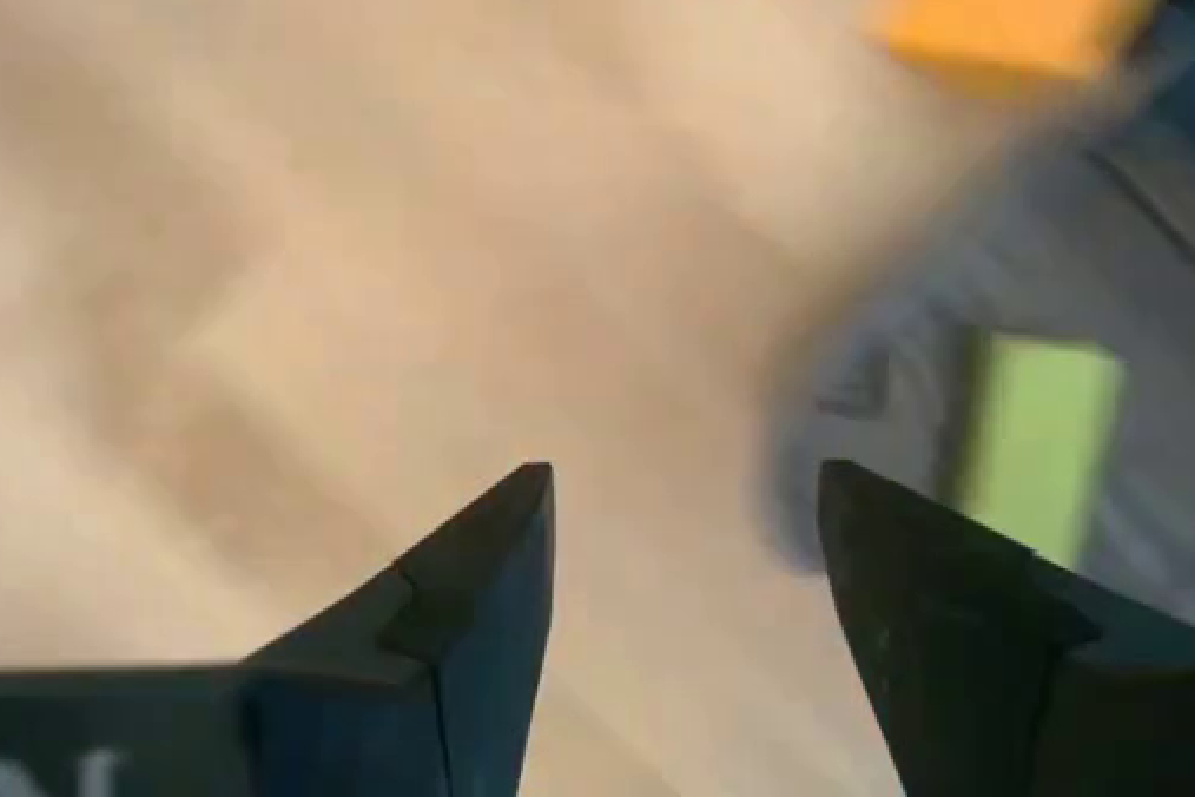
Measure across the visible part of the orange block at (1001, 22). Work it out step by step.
Physical size: about 7.1 cm
Opposite edges: (877, 22), (1149, 22)
Size in the image = 1149 - 877 = 272 px
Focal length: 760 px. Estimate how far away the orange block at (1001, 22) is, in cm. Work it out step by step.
Depth = focal length * physical size / size in the image = 760 * 7.1 / 272 = 19.8 cm
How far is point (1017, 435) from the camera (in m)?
0.210
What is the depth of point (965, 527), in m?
0.080
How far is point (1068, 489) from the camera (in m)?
0.210
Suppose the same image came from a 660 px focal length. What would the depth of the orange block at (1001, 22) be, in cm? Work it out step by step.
Depth = focal length * physical size / size in the image = 660 * 7.1 / 272 = 17.2 cm
